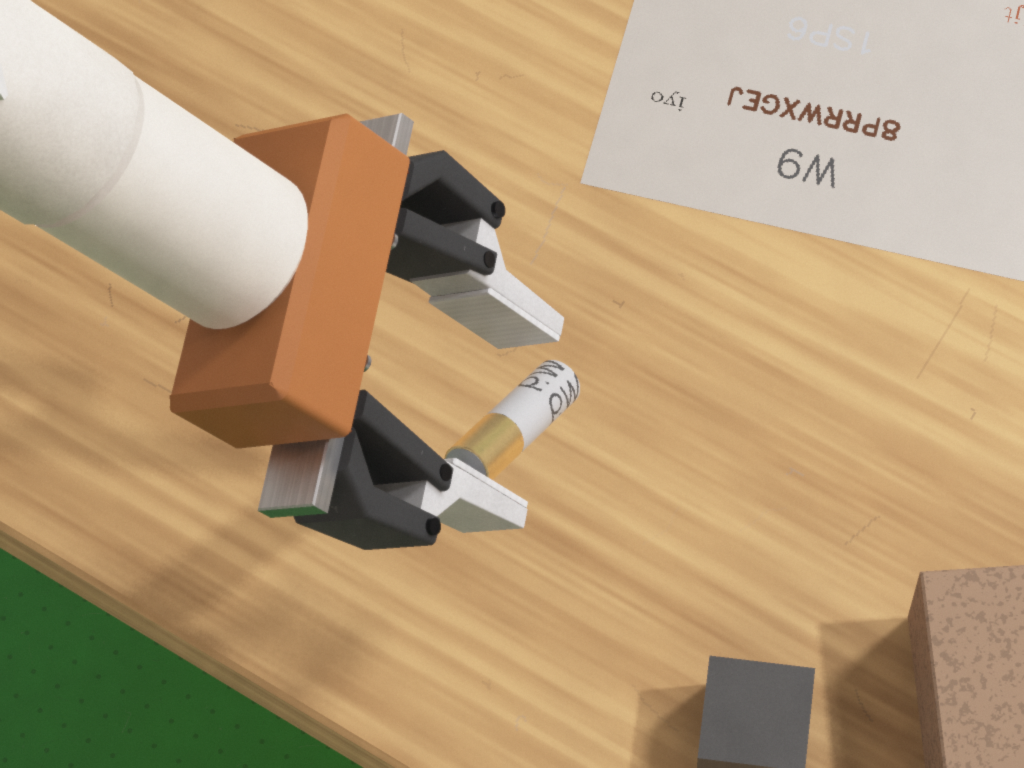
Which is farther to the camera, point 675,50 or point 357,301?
point 675,50

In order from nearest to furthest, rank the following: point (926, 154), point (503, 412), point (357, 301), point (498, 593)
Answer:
point (357, 301)
point (503, 412)
point (498, 593)
point (926, 154)

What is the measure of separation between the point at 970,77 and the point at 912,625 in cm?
19.7

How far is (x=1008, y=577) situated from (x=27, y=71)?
34.0cm

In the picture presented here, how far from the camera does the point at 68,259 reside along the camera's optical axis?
896mm

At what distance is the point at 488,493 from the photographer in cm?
72.9

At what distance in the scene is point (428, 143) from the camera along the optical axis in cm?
90.8

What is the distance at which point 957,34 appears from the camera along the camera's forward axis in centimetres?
91.6

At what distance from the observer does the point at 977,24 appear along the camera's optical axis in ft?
3.009

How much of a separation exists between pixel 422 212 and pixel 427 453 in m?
0.073

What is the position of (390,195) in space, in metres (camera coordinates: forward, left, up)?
(0.694, 0.031, 0.048)

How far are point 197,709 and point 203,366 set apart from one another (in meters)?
1.038

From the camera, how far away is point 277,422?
67.4cm

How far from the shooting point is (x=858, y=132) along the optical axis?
35.53 inches

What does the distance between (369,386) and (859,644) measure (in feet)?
0.573

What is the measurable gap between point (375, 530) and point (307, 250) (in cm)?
7.7

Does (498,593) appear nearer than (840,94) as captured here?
Yes

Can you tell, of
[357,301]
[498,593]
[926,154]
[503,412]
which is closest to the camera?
[357,301]

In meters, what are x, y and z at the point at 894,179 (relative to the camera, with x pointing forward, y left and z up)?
(0.895, -0.125, 0.067)

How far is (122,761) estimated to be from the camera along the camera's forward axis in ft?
5.499

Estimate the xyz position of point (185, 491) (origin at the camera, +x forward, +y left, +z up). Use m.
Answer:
(0.862, 0.102, -0.034)

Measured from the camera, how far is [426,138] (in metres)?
0.909

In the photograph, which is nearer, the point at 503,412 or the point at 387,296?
the point at 503,412
